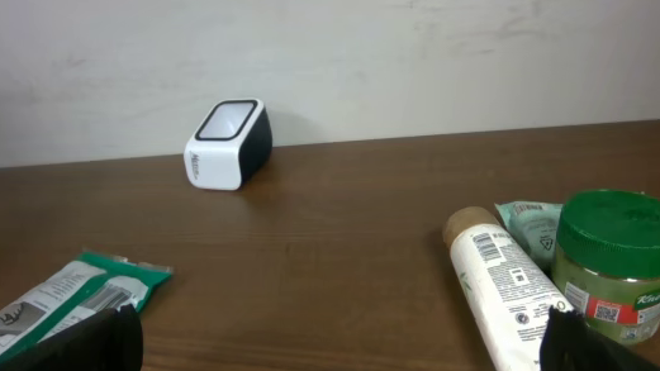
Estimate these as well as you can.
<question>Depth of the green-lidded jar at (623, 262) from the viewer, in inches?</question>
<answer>The camera is 9.2 in from the green-lidded jar at (623, 262).</answer>
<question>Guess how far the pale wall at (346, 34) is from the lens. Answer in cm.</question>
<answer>Around 57.0 cm.</answer>
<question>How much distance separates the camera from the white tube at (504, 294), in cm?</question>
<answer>That's 25.7 cm.</answer>
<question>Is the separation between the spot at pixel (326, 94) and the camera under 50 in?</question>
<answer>yes</answer>
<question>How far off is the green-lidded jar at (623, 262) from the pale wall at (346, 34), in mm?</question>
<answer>roughly 446 mm</answer>
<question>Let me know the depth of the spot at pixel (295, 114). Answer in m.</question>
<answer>Maybe 0.638 m.</answer>
